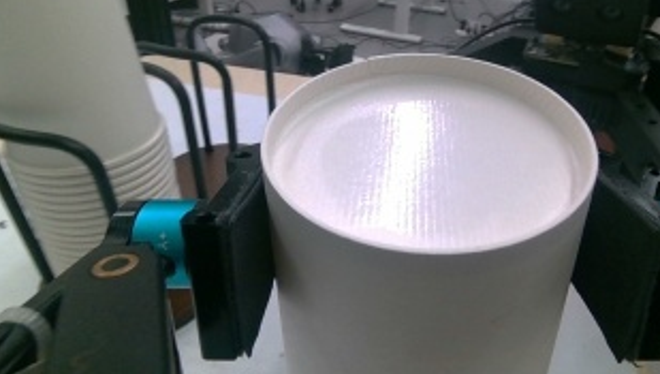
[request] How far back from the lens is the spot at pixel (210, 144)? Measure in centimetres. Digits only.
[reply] 40.9
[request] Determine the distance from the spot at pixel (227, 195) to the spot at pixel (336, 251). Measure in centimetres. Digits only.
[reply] 2.6
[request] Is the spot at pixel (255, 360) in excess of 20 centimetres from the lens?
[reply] Yes.
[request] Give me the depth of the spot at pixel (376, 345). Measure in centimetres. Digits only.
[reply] 7.9
